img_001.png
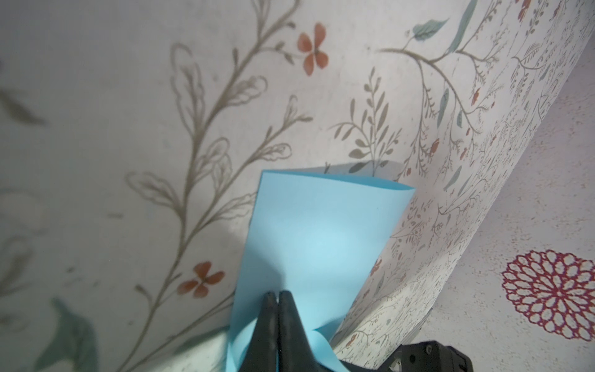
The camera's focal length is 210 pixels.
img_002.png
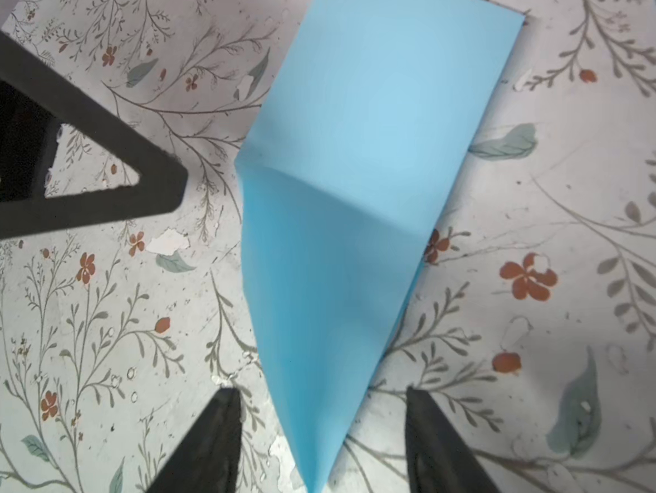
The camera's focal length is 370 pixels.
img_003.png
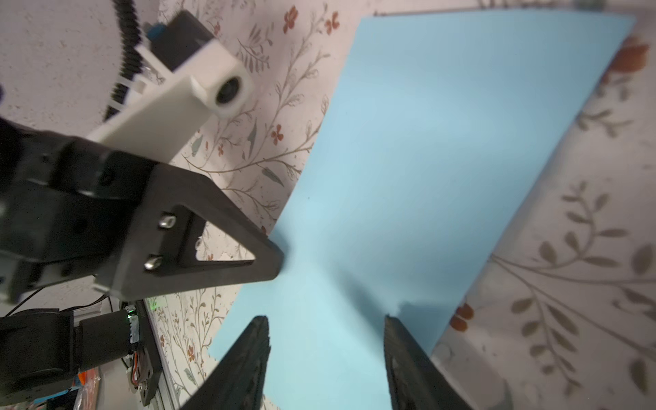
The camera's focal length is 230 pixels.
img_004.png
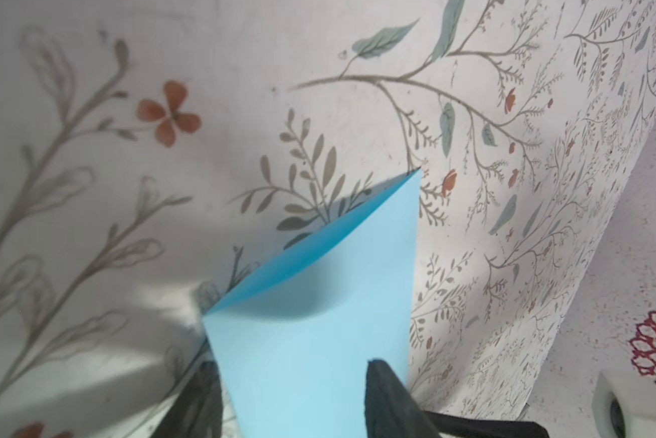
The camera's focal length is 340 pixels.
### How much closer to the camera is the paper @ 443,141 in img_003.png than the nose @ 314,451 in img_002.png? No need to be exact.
5 centimeters.

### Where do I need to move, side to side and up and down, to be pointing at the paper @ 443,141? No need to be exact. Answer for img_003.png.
5 centimeters to the right / 6 centimeters up.

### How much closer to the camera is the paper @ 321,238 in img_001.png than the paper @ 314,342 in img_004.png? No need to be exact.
3 centimeters.

